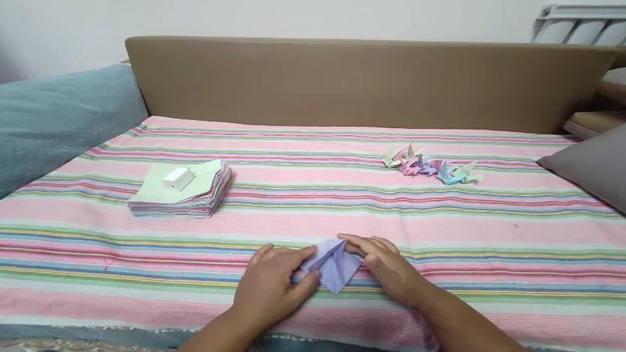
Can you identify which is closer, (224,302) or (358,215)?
(224,302)

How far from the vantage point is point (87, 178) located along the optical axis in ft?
1.799

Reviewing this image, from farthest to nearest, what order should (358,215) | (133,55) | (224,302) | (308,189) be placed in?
(133,55), (308,189), (358,215), (224,302)

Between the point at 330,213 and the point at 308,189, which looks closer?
the point at 330,213

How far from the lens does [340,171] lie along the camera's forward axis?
59.3 centimetres

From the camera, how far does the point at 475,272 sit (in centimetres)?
38.0

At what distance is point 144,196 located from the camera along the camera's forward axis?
44.6 cm

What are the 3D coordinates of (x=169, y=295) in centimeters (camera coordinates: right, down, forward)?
(-19.1, 20.8, 35.4)

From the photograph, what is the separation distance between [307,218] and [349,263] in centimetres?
12.5

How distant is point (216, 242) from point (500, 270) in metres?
0.435

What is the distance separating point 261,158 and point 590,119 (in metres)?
0.987

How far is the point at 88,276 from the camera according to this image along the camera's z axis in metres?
0.370

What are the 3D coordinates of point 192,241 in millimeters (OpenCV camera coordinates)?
(-194, 138, 414)

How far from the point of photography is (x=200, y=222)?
0.449 m

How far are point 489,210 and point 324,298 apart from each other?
363 millimetres

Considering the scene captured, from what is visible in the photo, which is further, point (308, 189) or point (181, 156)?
point (181, 156)

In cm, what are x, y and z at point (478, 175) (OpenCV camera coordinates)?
(37.2, -0.5, 53.8)

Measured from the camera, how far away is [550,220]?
44.9 centimetres

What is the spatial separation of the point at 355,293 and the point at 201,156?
52.6cm

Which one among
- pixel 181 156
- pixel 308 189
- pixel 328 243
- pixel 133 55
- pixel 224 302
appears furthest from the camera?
pixel 133 55

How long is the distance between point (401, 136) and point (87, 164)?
34.84 inches

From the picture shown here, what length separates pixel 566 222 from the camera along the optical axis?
17.55 inches

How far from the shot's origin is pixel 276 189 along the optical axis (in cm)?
53.2
